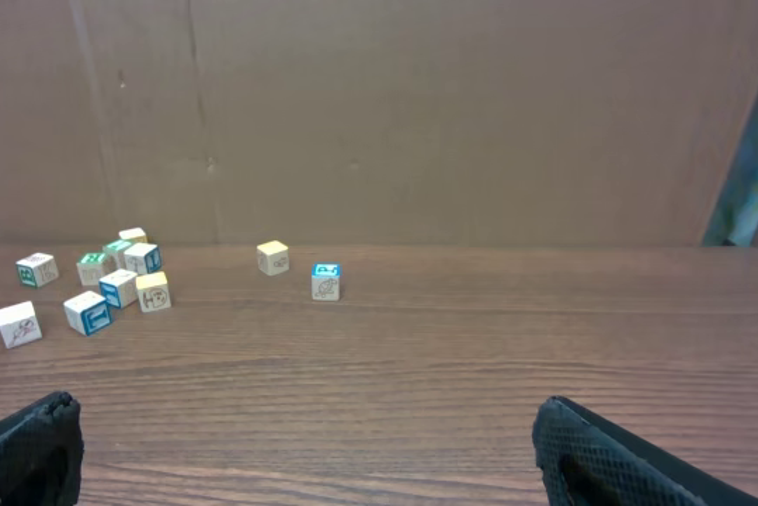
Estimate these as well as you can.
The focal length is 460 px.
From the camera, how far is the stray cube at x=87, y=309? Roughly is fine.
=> 44 centimeters
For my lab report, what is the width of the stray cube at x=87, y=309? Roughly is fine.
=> 4 centimeters
